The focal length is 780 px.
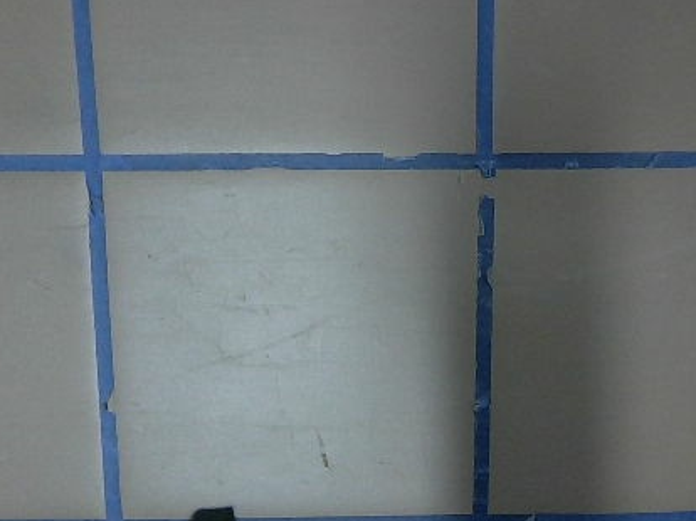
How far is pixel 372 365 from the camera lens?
0.50m

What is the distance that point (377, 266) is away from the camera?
0.49 metres

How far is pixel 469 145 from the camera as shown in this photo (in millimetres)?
473

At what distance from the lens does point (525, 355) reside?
0.50 metres

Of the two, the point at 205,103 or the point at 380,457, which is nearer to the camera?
the point at 205,103

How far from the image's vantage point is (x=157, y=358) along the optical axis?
1.668 feet

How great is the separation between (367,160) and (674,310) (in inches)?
8.58

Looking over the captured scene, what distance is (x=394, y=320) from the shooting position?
49.6cm

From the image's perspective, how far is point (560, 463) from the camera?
1.666ft

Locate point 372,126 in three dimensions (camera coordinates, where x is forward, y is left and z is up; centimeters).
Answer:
(47.4, -1.5, 8.2)

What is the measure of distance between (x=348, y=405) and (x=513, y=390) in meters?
0.11

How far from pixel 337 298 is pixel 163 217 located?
0.12m

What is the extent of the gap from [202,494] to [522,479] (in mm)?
210

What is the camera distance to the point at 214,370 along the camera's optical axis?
0.51m

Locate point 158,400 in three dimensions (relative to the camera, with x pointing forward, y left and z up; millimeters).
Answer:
(514, 121, -90)

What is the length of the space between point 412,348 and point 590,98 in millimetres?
192

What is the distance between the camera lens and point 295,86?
18.56 inches

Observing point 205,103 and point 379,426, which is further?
point 379,426

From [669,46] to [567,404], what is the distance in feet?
0.77

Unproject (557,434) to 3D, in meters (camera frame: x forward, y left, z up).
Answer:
(0.505, -0.137, -0.114)

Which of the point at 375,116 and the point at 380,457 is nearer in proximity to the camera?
the point at 375,116
